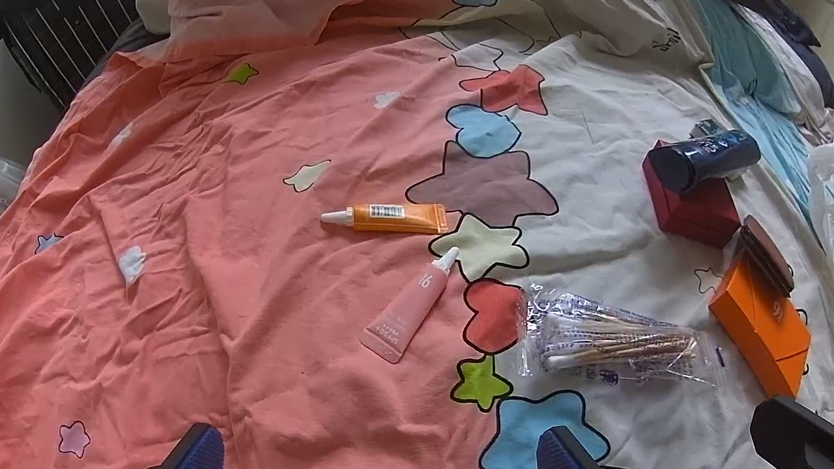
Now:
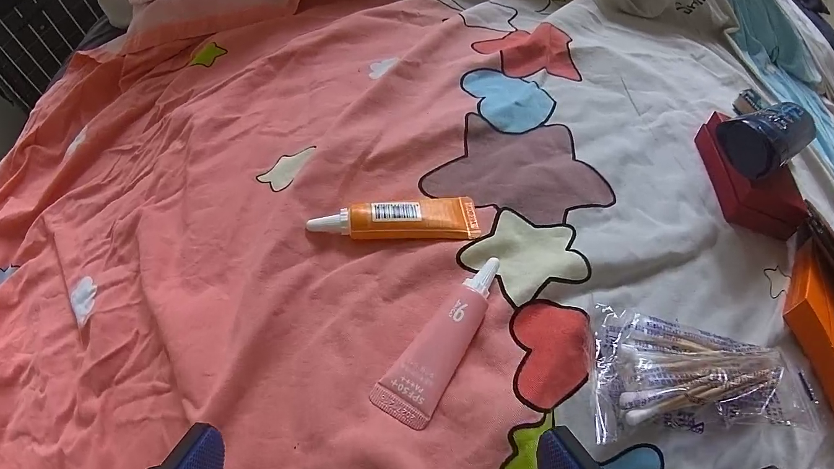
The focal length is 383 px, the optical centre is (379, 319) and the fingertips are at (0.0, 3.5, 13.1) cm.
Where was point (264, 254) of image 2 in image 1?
[289, 236]
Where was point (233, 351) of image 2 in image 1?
[262, 301]
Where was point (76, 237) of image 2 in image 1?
[122, 215]
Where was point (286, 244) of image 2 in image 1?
[305, 229]
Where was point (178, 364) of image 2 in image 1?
[218, 309]
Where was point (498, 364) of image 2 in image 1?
[453, 320]
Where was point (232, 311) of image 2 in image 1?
[262, 275]
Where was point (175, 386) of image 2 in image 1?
[214, 326]
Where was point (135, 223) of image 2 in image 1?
[183, 206]
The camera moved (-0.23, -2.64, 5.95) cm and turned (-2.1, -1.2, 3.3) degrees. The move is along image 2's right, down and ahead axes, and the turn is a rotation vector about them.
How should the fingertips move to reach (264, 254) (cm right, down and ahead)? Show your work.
Match in image 1: (289, 236)
Lens distortion: small
Corrected for the turn = (289, 236) rotated by (2.1, 1.2, -3.3) degrees = (292, 227)
Disparity in x = 292 - 264 = 28 px
Pixels from centre = 292 - 379 = -87 px
Depth = (focal length * move right - pixels from centre * move ahead) / disparity = (383 * (-0.23) - (-87) * 5.95) / 28 = (-88.09 - (-517.65)) / 28 = 429.56 / 28 = 15.3 cm
Right of the camera ≈ -4.8 cm
Down from the camera ≈ -2.7 cm
Offset = (right, down, depth) - fingertips = (-4.8, -2.7, 15.3) - (0.0, 3.5, 13.1) = (-4.8, -6.2, 2.2) cm
Between the fingers? no
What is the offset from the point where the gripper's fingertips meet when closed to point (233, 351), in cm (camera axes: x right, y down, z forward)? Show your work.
Match in image 1: (262, 301)
Lens distortion: small
Corrected for the turn = (262, 301) rotated by (2.1, 1.2, -3.3) degrees = (269, 294)
Disparity in y = 294 - 351 = -57 px
Pixels from centre = 294 - 319 = -25 px
Depth = (focal length * move down - pixels from centre * move ahead) / disparity = (383 * (-2.64) - (-25) * 5.95) / (-57) = (-1011.12 - (-148.75)) / (-57) = -862.37 / (-57) = 15.1 cm
Right of the camera ≈ -6.1 cm
Down from the camera ≈ 1.4 cm
Offset = (right, down, depth) - fingertips = (-6.1, 1.4, 15.1) - (0.0, 3.5, 13.1) = (-6.1, -2.1, 2.0) cm
Between the fingers? no
